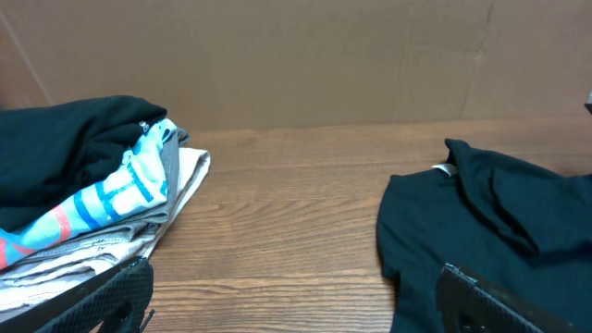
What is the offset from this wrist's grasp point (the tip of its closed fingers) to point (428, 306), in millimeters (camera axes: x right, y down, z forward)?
(112, 84, 158)

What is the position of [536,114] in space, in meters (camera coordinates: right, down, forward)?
(0.503, -0.113, 0.625)

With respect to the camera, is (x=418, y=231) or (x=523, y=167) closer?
(x=418, y=231)

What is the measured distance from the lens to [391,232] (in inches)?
13.31

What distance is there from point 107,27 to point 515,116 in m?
0.799

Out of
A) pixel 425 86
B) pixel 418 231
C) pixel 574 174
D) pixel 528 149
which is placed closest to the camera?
pixel 418 231

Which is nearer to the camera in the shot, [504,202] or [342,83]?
[504,202]

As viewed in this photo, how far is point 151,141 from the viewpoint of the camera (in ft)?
1.231

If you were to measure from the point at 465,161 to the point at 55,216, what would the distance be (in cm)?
47.6

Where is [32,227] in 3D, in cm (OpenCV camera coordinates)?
(-24.6, 5.5, 27.6)

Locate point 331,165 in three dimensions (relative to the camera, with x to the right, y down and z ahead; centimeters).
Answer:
(5.4, -0.4, 48.3)

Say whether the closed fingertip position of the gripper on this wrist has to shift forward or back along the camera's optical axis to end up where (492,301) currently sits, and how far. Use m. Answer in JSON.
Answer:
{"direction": "back", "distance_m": 0.025}

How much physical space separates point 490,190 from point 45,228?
1.614 feet

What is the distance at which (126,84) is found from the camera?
0.556 metres

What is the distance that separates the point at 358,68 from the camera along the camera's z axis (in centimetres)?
55.8

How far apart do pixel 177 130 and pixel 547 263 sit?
0.463 meters

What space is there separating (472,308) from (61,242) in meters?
0.355

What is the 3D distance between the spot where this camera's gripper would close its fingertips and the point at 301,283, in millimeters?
209

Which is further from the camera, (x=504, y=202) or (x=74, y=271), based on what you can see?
(x=504, y=202)

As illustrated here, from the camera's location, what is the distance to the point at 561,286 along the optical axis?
0.271m

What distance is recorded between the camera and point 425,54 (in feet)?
1.801

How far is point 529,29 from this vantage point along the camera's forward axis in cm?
53.3

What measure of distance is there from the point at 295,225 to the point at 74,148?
259 mm

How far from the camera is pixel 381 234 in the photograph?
0.335 meters

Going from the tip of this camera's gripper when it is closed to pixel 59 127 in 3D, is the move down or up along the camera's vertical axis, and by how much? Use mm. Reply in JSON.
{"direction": "up", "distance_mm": 79}

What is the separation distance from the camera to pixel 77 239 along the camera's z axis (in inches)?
11.52

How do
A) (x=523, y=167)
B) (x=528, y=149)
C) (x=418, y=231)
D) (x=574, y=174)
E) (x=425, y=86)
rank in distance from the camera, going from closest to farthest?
(x=418, y=231), (x=523, y=167), (x=574, y=174), (x=528, y=149), (x=425, y=86)
